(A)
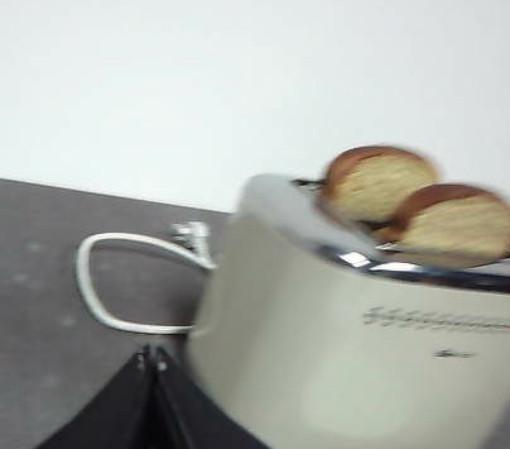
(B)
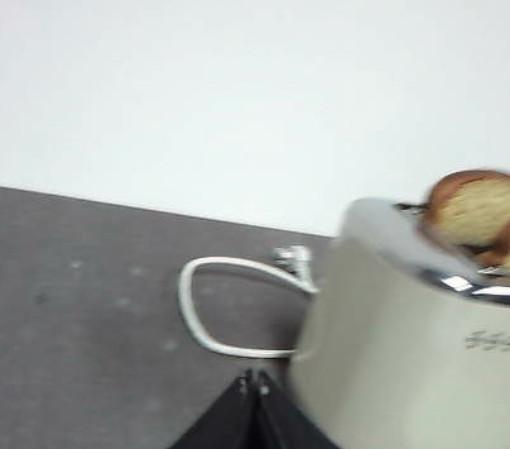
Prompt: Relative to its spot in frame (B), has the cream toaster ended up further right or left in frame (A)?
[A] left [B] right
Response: A

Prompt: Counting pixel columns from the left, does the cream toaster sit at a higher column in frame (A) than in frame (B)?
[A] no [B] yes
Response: A

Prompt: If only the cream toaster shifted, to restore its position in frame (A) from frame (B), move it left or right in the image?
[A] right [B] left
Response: B

